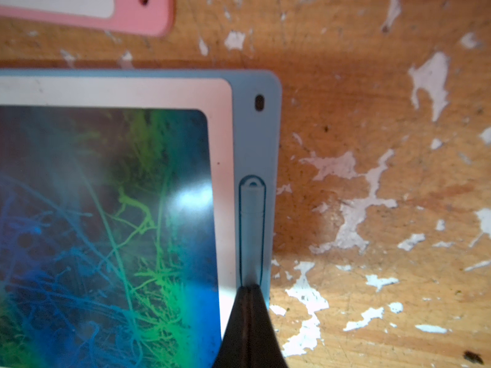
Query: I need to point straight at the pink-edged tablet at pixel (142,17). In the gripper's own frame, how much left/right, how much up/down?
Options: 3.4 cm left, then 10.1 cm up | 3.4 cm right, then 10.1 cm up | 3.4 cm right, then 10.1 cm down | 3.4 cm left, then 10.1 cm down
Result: 3.4 cm left, then 10.1 cm up
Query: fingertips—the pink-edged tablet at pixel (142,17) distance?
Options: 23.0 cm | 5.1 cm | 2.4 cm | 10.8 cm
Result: 10.8 cm
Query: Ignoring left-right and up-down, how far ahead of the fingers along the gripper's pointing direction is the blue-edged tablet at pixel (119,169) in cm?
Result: 0.9 cm.
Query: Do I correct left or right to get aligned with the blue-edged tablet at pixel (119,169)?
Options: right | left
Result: left
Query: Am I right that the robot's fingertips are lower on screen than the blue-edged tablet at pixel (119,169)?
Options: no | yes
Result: yes
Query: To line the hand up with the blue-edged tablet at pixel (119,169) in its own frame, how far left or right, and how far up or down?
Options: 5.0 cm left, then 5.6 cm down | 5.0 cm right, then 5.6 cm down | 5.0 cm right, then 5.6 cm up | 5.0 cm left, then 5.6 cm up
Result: 5.0 cm left, then 5.6 cm up
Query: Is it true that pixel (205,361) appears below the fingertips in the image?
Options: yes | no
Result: yes
